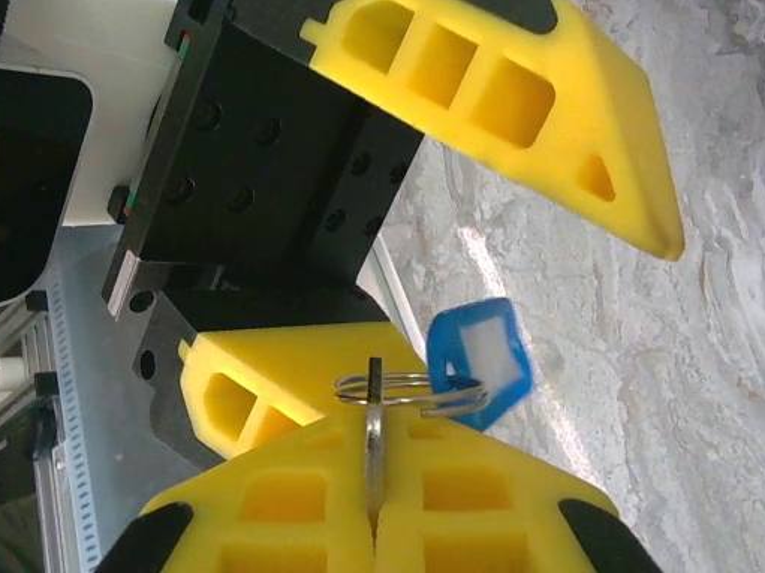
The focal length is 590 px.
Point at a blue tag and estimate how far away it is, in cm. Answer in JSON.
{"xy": [473, 337], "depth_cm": 10.4}
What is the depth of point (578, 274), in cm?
36.2
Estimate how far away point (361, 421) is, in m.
0.084
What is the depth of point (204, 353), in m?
0.110
